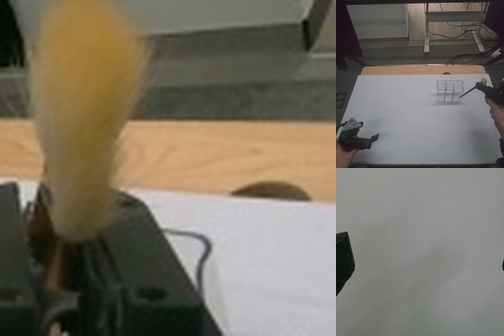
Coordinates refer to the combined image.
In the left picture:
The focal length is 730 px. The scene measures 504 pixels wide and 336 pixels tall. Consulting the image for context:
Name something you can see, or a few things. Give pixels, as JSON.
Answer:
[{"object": "brush", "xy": [82, 122]}]

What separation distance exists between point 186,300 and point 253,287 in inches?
11.04

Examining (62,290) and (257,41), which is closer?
(62,290)

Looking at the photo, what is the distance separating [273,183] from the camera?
45.1cm

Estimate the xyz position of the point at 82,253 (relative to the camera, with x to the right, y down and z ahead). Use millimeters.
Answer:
(-11, 11, 93)

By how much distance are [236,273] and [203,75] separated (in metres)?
1.562

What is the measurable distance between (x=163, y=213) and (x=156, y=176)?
68 millimetres

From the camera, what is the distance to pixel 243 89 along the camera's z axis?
1.809m

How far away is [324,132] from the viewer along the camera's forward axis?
480 millimetres

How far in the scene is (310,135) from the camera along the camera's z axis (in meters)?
0.480

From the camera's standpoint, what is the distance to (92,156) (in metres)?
0.087

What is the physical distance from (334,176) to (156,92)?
4.770ft

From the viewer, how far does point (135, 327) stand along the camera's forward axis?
79mm

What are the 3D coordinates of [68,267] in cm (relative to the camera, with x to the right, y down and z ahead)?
(-1.3, 1.3, 9.5)

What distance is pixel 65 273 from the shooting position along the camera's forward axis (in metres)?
0.095

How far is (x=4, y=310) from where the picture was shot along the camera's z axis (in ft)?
0.255
